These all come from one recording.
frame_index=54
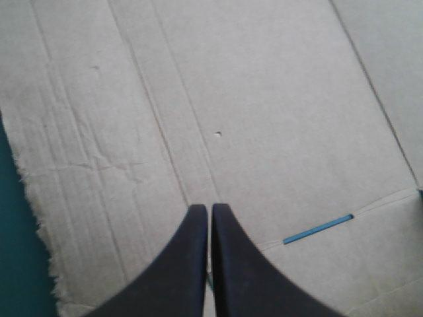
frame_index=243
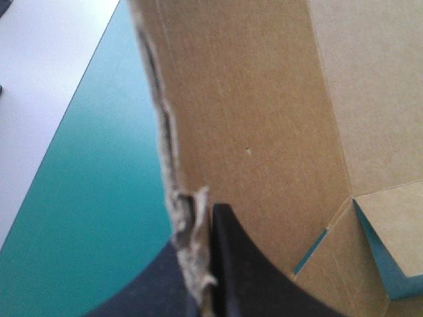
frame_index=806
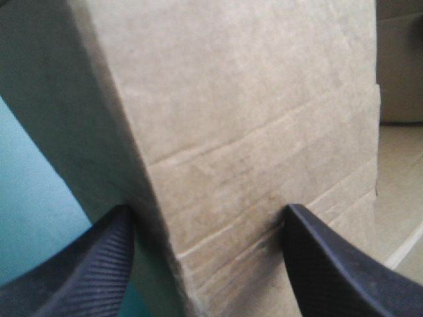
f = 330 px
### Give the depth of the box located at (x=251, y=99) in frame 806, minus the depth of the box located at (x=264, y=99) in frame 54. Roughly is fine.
-17 centimetres.

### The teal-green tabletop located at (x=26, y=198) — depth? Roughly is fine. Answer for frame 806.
Approx. 32 centimetres.

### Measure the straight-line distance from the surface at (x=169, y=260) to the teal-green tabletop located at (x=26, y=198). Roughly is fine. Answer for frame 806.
Approx. 28 centimetres.

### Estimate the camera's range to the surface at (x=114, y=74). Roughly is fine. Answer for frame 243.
Approx. 47 centimetres.

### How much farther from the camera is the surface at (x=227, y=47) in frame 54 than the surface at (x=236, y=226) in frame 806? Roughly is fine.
17 centimetres.

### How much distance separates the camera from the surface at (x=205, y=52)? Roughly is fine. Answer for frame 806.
Approx. 9 centimetres.

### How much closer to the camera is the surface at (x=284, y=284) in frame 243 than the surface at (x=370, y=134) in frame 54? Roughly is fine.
20 centimetres.

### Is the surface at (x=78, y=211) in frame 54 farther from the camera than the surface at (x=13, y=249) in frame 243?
No.

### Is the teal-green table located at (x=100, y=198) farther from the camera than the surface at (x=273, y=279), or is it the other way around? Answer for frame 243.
The teal-green table located at (x=100, y=198).

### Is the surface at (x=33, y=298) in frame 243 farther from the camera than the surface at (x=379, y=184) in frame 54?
Yes.

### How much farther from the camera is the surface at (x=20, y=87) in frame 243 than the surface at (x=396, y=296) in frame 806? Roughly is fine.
48 centimetres.

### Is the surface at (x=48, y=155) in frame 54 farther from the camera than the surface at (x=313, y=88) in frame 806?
Yes.

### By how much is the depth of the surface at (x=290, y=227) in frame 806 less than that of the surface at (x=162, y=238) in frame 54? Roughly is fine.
13 centimetres.

